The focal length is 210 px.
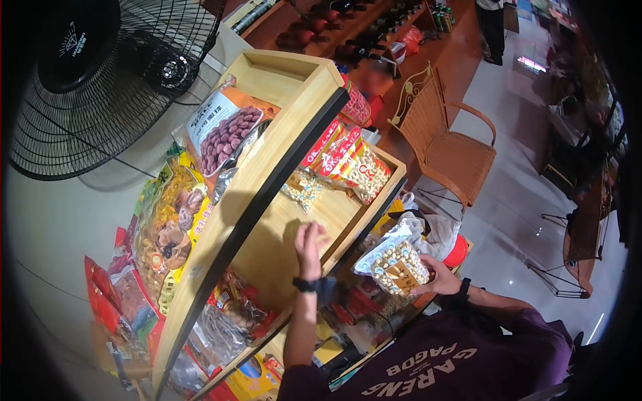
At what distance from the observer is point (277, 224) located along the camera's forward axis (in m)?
0.747

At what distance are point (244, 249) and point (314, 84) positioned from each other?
2.362ft

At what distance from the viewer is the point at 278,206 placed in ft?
2.487

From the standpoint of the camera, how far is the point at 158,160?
45.2 cm

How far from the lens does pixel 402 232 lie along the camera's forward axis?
433 mm

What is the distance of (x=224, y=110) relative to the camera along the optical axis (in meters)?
0.311

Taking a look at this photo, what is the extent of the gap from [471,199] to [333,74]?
109.6cm

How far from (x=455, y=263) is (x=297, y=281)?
578mm

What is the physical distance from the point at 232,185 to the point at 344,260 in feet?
1.510

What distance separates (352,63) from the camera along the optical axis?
2.709ft

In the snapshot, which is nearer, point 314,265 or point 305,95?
point 305,95

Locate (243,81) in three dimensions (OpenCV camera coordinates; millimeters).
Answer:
(-198, -301, 447)

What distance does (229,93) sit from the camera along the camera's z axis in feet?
1.074

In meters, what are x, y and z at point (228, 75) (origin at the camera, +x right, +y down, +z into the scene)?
(-0.237, -0.312, 0.424)

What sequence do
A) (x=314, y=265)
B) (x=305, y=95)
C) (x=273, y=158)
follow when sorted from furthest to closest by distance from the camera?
1. (x=314, y=265)
2. (x=273, y=158)
3. (x=305, y=95)

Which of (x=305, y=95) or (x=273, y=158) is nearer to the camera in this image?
(x=305, y=95)

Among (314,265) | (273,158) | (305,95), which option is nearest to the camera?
(305,95)

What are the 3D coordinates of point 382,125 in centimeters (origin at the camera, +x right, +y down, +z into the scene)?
(33.1, -37.3, 100.4)

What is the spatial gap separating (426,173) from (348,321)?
794 mm

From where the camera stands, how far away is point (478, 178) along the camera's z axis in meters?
0.954

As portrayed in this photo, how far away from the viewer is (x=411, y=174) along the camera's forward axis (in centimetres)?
146.2

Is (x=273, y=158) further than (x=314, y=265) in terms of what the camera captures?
No

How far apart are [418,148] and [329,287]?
35.05 inches
